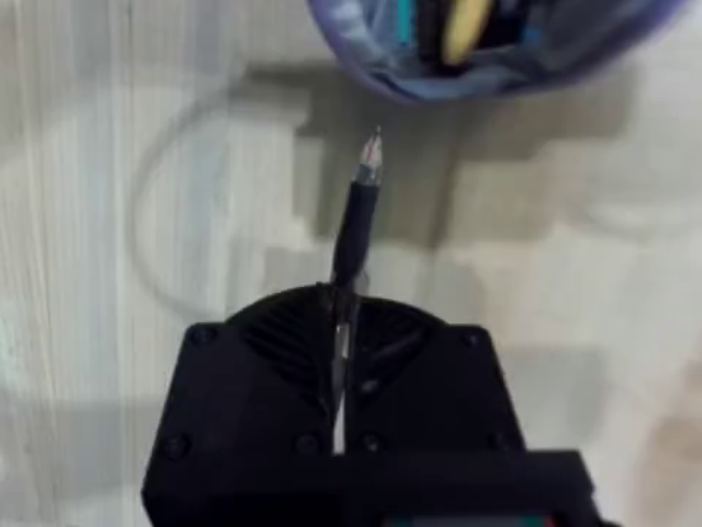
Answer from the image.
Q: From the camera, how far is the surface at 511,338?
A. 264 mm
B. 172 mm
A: A. 264 mm
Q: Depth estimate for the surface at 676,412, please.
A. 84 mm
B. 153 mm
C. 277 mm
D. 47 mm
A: C. 277 mm
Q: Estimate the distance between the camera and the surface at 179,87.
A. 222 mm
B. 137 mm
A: A. 222 mm
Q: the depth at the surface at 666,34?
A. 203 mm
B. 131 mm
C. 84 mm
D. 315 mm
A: A. 203 mm
